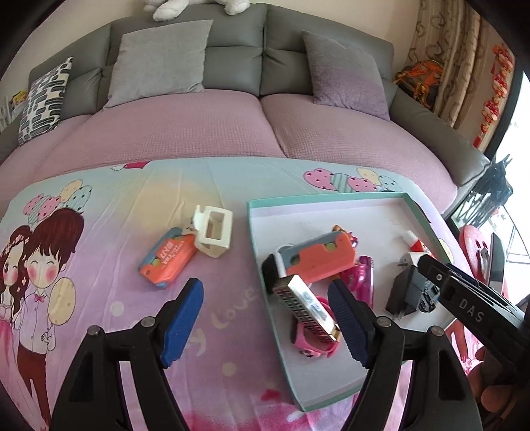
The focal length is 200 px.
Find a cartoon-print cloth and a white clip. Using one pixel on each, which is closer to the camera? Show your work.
Cartoon-print cloth: pixel (227, 382), depth ≈ 14.6 cm
White clip: pixel (212, 225), depth ≈ 22.5 cm
Compare the depths: 14.6 < 22.5
Answer: cartoon-print cloth
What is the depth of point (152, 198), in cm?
26.2
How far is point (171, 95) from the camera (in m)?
0.546
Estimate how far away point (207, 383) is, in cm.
14.3
